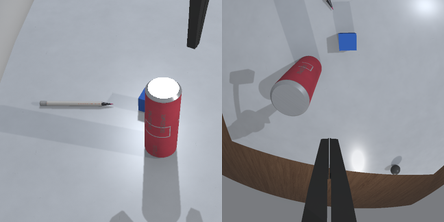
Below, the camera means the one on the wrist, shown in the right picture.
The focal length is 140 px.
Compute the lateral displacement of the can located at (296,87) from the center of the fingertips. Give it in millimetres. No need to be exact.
37 to the left
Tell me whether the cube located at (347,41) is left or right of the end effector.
right
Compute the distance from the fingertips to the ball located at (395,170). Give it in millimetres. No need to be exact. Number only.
428
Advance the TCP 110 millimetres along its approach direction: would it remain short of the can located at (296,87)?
No
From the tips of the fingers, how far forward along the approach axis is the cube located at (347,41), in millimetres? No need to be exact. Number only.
148
